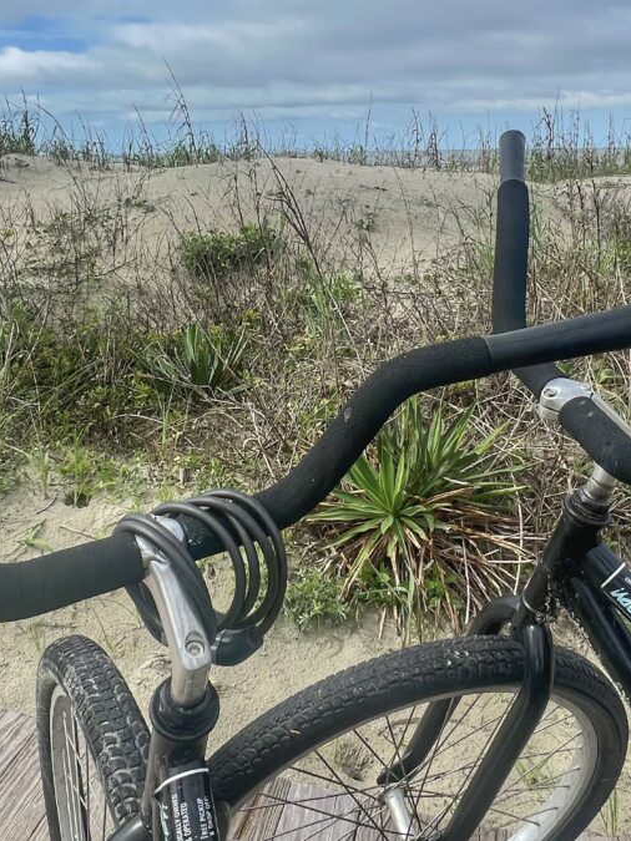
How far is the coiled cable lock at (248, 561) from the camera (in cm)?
82.0
